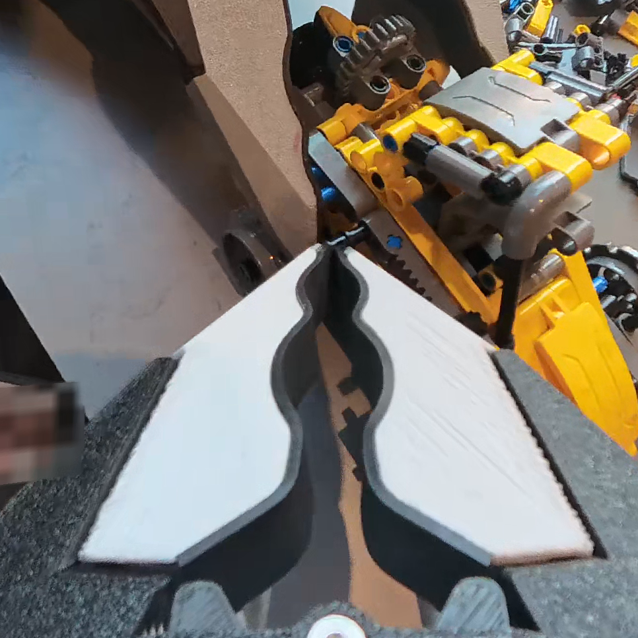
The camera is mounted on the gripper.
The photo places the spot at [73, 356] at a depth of eighteen centimetres.
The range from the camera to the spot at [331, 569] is eighteen centimetres.
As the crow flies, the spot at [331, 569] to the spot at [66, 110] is nineteen centimetres.
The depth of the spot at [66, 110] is twenty centimetres.
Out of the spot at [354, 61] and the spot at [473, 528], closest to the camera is the spot at [473, 528].
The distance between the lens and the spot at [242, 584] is seven centimetres.
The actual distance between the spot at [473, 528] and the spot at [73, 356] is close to fifteen centimetres.
